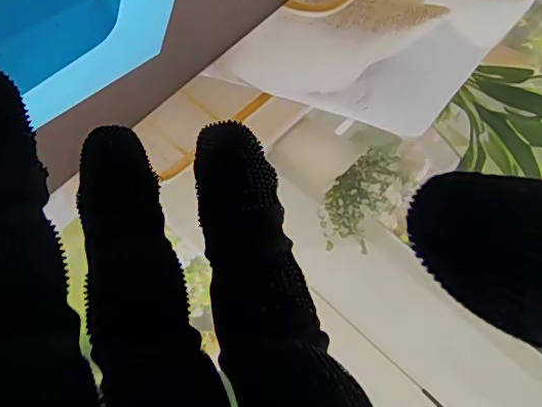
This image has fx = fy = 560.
At what distance from the camera does pixel (x=424, y=378) appear (metres)? -> 0.504 meters
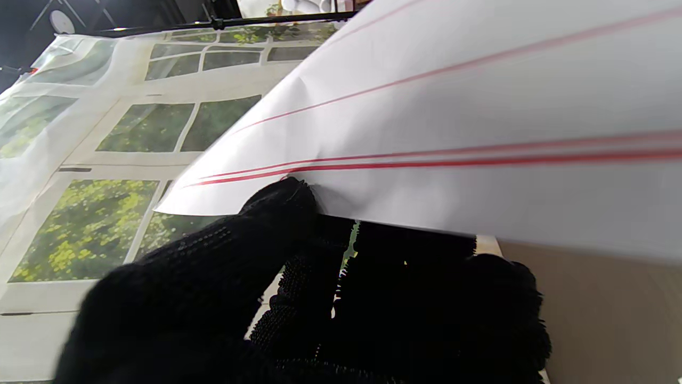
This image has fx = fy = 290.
At what distance from the camera does pixel (x=611, y=365) appear (metres)? -> 0.283 meters
